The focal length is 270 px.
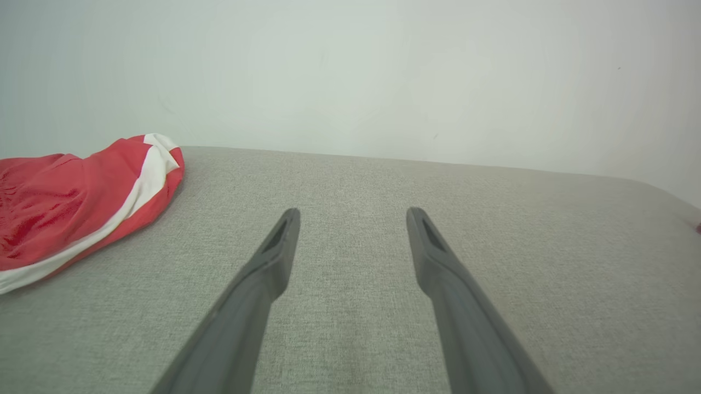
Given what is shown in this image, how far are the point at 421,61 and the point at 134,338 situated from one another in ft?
1.92

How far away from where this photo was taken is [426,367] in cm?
16.5

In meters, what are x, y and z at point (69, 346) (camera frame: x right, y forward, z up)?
(-0.176, 0.154, -0.085)

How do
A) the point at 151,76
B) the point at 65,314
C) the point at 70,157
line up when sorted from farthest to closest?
the point at 151,76
the point at 70,157
the point at 65,314

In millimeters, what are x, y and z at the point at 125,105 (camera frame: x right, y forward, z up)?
(-463, 521, 212)

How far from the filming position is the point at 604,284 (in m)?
0.23

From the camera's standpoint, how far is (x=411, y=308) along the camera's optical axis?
0.20 metres

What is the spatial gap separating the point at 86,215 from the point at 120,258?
0.135 ft

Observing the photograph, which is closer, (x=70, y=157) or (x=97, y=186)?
(x=97, y=186)

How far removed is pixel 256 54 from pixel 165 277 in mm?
455

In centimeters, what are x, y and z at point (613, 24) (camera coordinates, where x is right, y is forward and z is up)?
(52.4, 49.6, 37.2)

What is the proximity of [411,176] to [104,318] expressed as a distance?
34.5 centimetres

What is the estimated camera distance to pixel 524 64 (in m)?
0.53

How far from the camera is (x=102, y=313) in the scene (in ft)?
0.56

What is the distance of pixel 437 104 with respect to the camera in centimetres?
56.2

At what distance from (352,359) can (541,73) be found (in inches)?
26.15

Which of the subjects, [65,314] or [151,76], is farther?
[151,76]

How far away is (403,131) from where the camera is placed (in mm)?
588

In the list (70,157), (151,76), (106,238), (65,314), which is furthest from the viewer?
(151,76)

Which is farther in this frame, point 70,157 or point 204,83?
point 204,83

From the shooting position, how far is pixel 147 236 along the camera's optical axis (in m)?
0.23

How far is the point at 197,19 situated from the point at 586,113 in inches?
32.87

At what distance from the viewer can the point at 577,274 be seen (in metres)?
0.24
